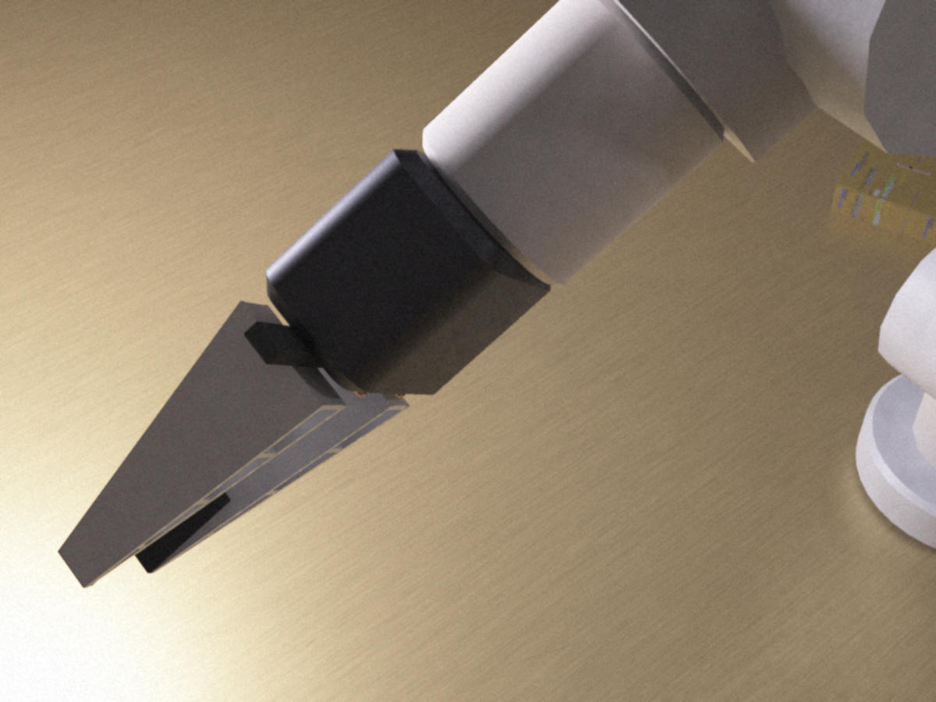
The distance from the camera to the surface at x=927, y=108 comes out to 37.4 centimeters.
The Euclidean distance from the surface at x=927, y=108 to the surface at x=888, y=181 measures 75.2 centimeters.
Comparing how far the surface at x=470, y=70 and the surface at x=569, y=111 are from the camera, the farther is the surface at x=470, y=70.
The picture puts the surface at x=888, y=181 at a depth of 109.4 centimeters.
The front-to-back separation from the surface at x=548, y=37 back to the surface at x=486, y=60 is 85.8 centimeters.
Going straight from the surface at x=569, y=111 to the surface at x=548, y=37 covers 2.4 centimeters.
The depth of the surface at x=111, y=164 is 113.7 centimeters.
